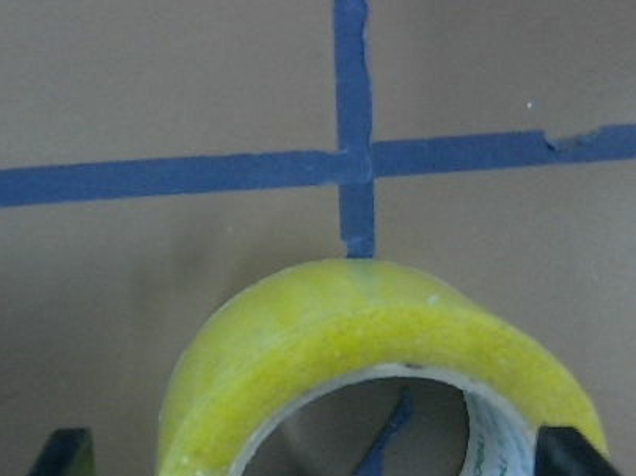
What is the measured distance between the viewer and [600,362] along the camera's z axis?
227 mm

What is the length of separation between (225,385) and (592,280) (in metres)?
0.119

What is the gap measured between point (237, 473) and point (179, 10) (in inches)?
4.52

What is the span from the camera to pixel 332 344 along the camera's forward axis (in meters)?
0.160

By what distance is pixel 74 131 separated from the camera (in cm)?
18.8

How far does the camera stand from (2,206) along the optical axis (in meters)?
0.188

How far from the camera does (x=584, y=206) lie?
0.711ft

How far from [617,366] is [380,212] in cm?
8.9

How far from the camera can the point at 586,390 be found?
0.228m

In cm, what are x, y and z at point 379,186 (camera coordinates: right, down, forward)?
(1.7, -1.4, 20.5)

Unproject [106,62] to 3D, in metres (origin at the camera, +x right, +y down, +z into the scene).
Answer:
(-0.054, -0.045, 0.186)

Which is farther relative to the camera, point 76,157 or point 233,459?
point 76,157

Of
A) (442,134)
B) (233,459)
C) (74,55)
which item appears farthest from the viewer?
(442,134)

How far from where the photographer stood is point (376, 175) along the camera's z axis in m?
0.204

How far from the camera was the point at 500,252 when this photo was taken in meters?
0.214

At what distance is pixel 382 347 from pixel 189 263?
0.065 m

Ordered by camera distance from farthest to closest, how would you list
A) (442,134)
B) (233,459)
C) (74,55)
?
1. (442,134)
2. (74,55)
3. (233,459)

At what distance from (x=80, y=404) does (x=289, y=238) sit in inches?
2.96

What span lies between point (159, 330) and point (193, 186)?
0.041 m

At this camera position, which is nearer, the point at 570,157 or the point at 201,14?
the point at 201,14

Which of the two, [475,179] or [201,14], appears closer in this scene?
[201,14]

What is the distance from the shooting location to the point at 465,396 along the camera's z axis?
0.219 metres

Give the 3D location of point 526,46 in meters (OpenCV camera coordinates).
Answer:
(0.056, -0.051, 0.205)
